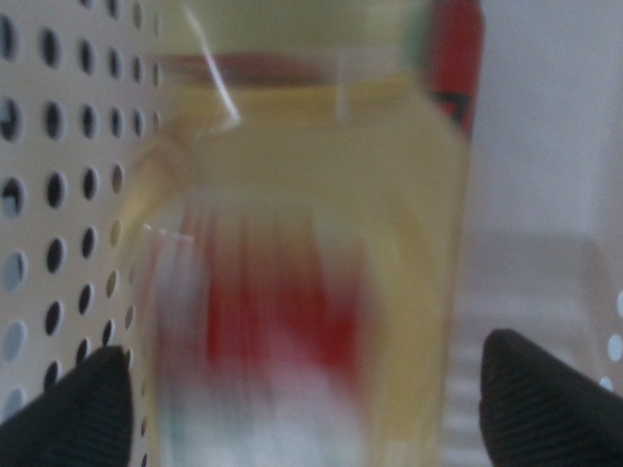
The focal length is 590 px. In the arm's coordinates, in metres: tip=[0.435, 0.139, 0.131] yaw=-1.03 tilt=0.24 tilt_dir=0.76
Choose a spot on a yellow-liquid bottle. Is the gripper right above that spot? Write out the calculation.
Yellow-liquid bottle: pixel (305, 234)
Going straight down, the gripper lands at: (319, 285)
Gap right in the picture ≈ -0.004 m
Gap up in the picture ≈ 0.018 m
Picture right, in the arm's axes = (cos(yaw), sin(yaw)) = (cos(-1.03), sin(-1.03)) = (0.515, -0.857)
Picture up, in the arm's axes = (-sin(yaw), cos(yaw)) = (0.857, 0.515)
Move = gap right · picture right + gap up · picture up = -0.004 · (0.515, -0.857) + 0.018 · (0.857, 0.515) = (0.013, 0.013) m
Goal = tip + move = (0.435, 0.139) + (0.013, 0.013) = (0.448, 0.152) m
Distance to move = √(0.013² + 0.013²) = 0.018 m
Lined up (within 0.02 m)? 0.018 < 0.02, so yes
